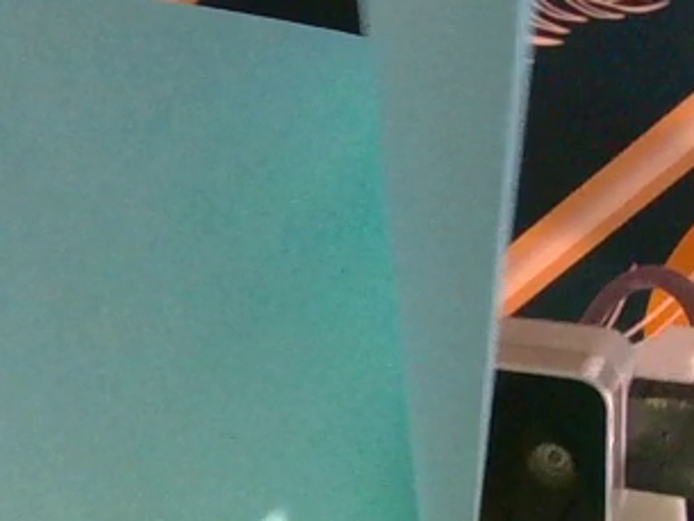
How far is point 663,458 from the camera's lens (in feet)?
0.58

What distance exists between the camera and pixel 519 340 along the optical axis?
0.603 ft

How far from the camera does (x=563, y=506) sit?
179mm

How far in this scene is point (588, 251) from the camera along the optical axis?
0.66 metres

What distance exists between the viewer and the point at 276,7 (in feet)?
2.44

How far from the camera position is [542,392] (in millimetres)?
172

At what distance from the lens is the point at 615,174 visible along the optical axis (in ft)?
2.13

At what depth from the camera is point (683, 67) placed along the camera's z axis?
622mm
